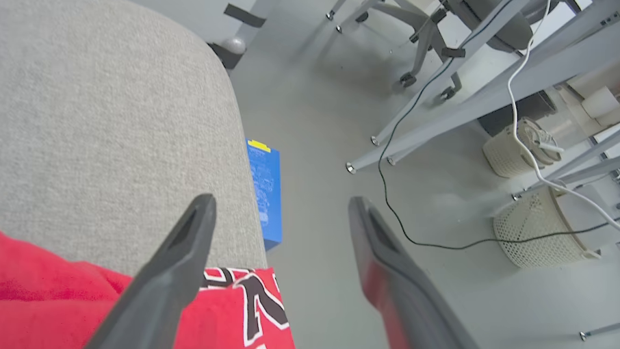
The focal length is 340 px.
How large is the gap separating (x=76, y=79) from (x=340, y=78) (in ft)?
3.800

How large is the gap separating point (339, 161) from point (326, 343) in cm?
53.4

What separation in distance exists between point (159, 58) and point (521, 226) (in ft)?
4.812

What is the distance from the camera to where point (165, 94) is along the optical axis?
271 millimetres

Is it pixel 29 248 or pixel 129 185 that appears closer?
pixel 29 248

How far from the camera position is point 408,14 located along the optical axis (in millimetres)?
1624

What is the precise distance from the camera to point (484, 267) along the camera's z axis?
1.267 metres

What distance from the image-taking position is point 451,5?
3.932 ft

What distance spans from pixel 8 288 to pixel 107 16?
24.4cm

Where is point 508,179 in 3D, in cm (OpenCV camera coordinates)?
(95.3, 2.5, 174.0)

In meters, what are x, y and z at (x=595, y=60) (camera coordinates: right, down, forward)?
(0.491, -0.197, 0.622)

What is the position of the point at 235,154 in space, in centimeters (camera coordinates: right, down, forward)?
(-6.9, -1.8, 30.2)

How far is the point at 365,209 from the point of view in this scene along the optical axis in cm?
9.8

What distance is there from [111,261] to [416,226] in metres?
1.078

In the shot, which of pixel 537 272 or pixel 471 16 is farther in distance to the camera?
pixel 537 272

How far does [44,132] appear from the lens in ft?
0.619

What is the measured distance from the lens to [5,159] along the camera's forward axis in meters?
0.168

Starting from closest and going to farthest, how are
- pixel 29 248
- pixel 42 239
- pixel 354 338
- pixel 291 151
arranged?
pixel 29 248, pixel 42 239, pixel 354 338, pixel 291 151

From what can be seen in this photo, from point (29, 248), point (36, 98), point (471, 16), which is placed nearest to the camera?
point (29, 248)

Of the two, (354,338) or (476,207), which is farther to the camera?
(476,207)

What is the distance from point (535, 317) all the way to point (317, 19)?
1.407m

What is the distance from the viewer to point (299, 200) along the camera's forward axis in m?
0.888

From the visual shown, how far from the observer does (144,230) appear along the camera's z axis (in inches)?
8.14
